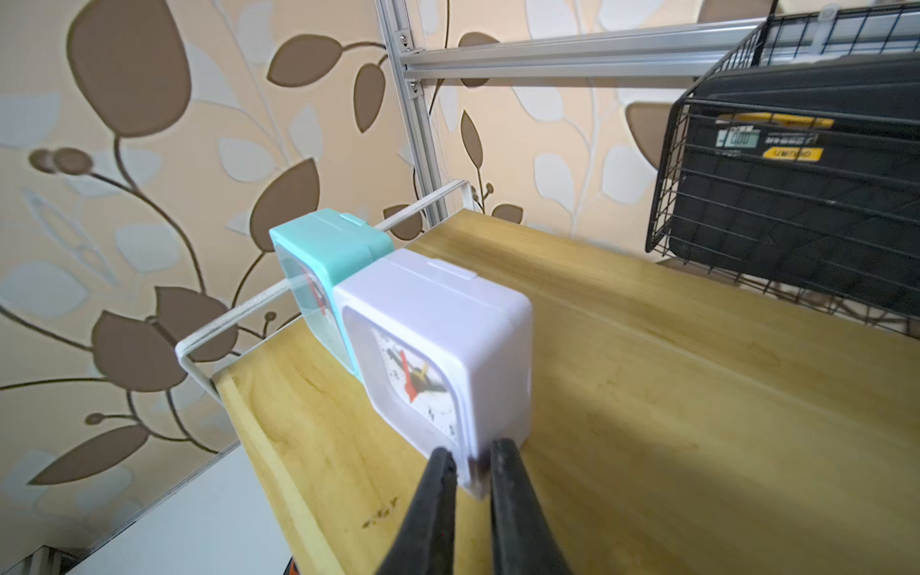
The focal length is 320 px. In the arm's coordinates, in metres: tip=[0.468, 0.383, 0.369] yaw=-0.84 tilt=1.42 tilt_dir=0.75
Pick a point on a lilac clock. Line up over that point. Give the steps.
Lilac clock: pixel (447, 318)
Spot straight below the gripper: (469, 465)
Error right in the image ≈ 0.000 m
Error up in the image ≈ 0.018 m
Image right, in the arm's axes = (cos(yaw), sin(yaw)) = (cos(-0.84), sin(-0.84)) = (0.667, -0.745)
Image up, in the arm's axes = (-sin(yaw), cos(yaw)) = (0.745, 0.667)
Move = error right · image right + error up · image up = 0.000 · (0.667, -0.745) + 0.018 · (0.745, 0.667) = (0.013, 0.012) m
Target = tip + move = (0.468, 0.383) + (0.013, 0.012) = (0.481, 0.395) m
Length of the move = √(0.013² + 0.012²) = 0.018 m
Lined up before moving (within 0.02 m)? 0.018 < 0.02, so yes
